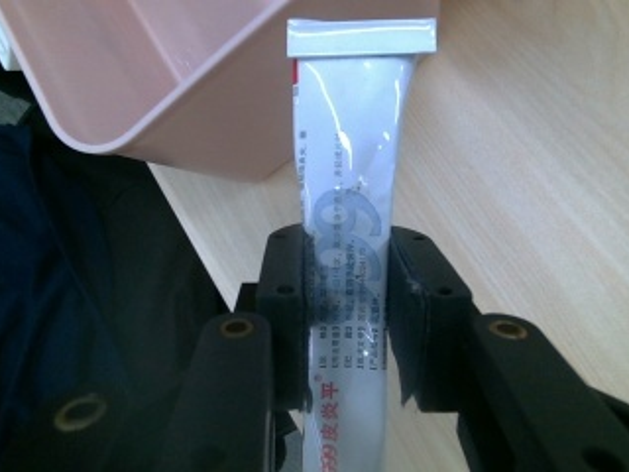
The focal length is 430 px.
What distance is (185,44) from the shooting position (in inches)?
10.84

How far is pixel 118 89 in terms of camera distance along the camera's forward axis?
207 millimetres

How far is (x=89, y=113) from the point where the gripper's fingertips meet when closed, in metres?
0.127

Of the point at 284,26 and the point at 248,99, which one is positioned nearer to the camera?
the point at 284,26

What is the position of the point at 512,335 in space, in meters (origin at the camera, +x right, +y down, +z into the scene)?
(0.032, 0.016, 0.070)

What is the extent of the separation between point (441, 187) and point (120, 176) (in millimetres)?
283

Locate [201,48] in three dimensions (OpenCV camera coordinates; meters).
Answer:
(-0.073, -0.121, 0.273)

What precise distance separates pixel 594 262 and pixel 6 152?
46.6 cm

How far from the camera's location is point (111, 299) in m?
0.353

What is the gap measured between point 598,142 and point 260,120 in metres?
0.166

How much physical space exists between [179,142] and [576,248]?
7.68 inches

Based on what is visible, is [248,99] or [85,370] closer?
[248,99]

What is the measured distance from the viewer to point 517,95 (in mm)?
222

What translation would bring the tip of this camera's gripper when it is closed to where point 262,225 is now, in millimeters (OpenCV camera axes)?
(-39, -13, 152)

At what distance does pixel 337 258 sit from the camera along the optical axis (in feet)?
0.311

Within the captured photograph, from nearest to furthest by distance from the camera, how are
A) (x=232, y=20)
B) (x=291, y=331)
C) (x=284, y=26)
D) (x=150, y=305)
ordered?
(x=291, y=331) < (x=284, y=26) < (x=232, y=20) < (x=150, y=305)

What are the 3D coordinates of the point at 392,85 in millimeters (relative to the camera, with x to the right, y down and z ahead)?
(16, -31, 88)

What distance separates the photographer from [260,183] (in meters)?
0.265

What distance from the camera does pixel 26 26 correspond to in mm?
167

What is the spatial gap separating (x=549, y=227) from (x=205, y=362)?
0.208 m

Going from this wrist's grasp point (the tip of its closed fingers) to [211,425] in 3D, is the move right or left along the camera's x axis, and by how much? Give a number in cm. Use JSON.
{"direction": "left", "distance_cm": 2.0}

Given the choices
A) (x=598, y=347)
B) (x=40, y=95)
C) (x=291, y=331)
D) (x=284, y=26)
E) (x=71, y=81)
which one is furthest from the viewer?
(x=598, y=347)

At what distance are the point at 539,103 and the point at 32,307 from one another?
1.249 feet

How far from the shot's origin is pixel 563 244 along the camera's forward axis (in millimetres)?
217

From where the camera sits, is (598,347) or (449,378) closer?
(449,378)

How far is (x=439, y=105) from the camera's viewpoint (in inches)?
9.21

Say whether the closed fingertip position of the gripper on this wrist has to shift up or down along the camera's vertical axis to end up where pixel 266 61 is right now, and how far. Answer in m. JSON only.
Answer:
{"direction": "up", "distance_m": 0.066}
